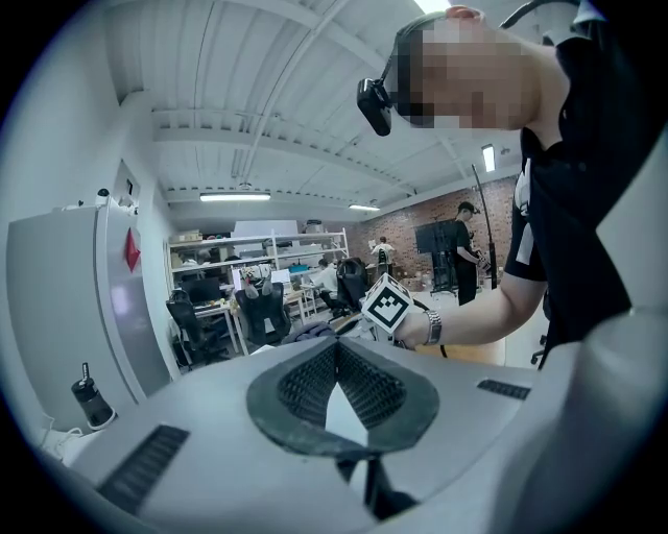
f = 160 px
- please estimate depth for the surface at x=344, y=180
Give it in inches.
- 131.2 inches
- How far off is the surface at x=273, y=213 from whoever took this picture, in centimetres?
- 354.0 centimetres
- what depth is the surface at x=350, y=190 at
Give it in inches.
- 152.7 inches
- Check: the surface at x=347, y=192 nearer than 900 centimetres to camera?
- Yes
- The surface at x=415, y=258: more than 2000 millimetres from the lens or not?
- Yes
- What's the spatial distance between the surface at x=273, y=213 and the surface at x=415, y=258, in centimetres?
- 409.1 centimetres
